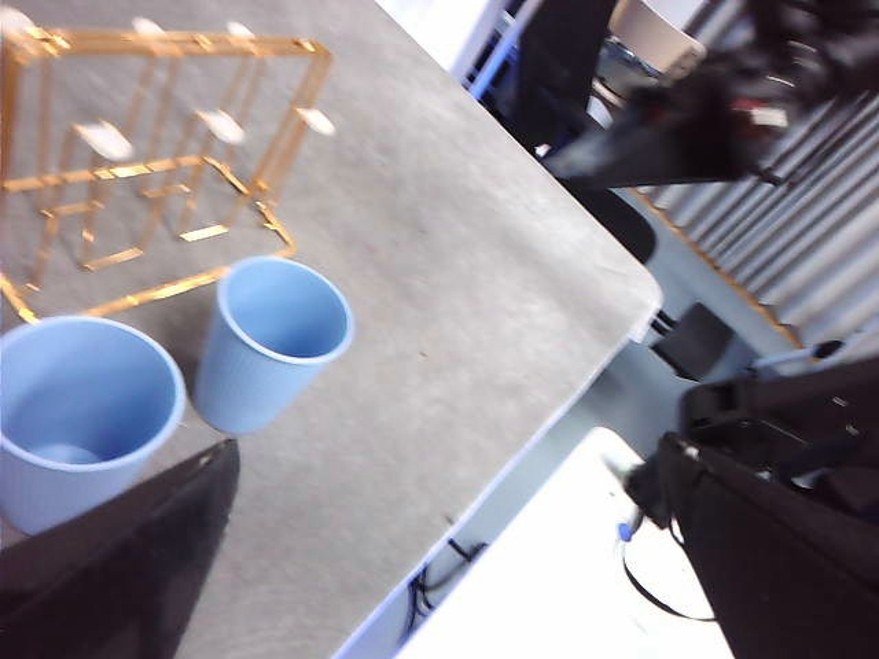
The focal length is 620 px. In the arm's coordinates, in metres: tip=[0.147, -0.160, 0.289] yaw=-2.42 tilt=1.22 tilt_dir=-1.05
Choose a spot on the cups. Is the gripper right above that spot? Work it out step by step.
Cups: at (83, 413)
Where the gripper would land: below the image
Error right in the image: about -0.099 m
Error up in the image: about 0.143 m
Image right, in the arm's axes = (cos(yaw), sin(yaw)) = (cos(-2.42), sin(-2.42)) = (-0.751, -0.661)
Image up, in the arm's axes = (-sin(yaw), cos(yaw)) = (0.661, -0.751)
Move = error right * image right + error up * image up = -0.099 * (-0.751, -0.661) + 0.143 * (0.661, -0.751) = (0.169, -0.042) m
Target = tip + move = (0.147, -0.160) + (0.169, -0.042) = (0.316, -0.202) m
Distance to move = sqrt(0.169^2 + (-0.042)^2) = 0.174 m
Lined up (within 0.02 m)? 0.174 >= 0.02, so no
